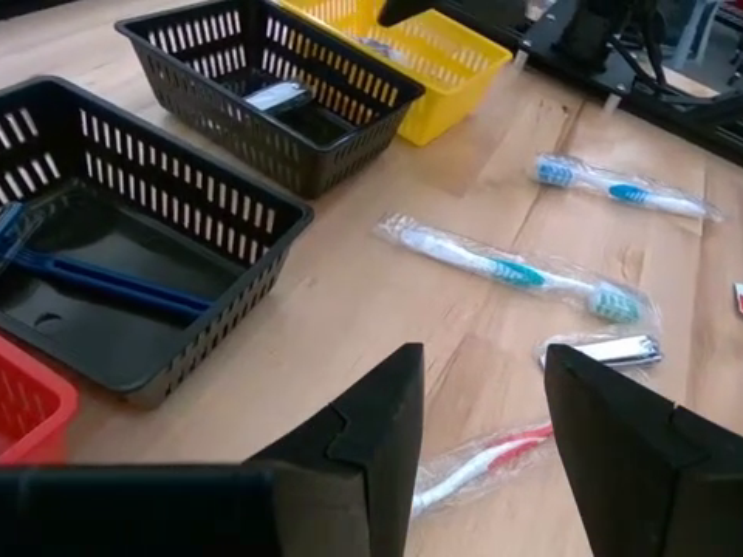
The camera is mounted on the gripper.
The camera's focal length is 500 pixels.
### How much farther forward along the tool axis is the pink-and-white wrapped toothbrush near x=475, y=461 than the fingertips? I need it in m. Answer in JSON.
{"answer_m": 0.095}

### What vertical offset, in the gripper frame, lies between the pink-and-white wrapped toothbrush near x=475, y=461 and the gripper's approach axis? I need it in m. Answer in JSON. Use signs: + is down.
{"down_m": 0.103}

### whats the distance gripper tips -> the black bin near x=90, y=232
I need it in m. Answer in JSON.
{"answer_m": 0.242}

